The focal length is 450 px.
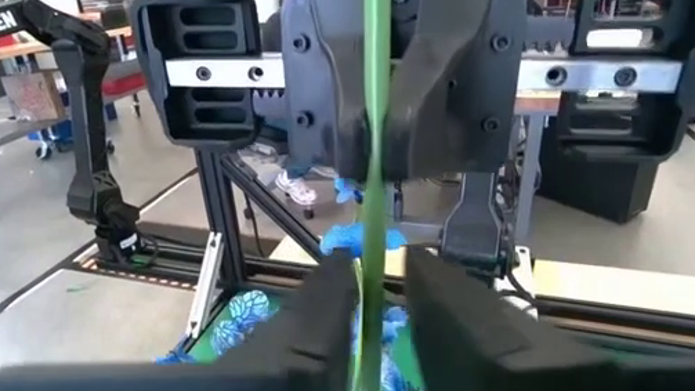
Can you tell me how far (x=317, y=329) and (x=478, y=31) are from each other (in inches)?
3.62

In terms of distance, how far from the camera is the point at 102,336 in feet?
5.818

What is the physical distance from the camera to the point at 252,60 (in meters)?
0.155

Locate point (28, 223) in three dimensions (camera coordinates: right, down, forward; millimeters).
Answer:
(-1986, 172, 2690)

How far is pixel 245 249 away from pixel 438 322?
0.667 metres

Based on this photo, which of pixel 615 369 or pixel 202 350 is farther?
pixel 202 350

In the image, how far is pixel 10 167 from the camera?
3539mm

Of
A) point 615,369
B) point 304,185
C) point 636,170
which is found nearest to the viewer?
point 615,369

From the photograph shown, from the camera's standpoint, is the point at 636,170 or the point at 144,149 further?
the point at 144,149

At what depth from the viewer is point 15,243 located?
8.127ft

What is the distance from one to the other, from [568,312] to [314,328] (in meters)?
0.639

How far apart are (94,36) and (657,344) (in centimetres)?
87.8

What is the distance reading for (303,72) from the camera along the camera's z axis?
0.444ft

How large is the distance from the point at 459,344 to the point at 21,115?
413.1cm

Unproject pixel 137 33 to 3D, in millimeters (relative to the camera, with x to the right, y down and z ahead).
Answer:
(-72, -55, 149)

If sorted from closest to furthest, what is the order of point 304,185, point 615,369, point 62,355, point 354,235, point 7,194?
point 615,369
point 354,235
point 62,355
point 304,185
point 7,194

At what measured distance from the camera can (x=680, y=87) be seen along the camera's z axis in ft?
0.460

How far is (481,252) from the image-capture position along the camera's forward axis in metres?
0.538

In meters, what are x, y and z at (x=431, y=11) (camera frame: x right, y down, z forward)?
(0.023, -0.050, 0.122)

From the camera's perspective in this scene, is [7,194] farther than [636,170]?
Yes

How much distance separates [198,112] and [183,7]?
0.038 meters

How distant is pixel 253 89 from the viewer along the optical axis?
0.164 metres

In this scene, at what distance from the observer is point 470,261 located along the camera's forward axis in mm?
553
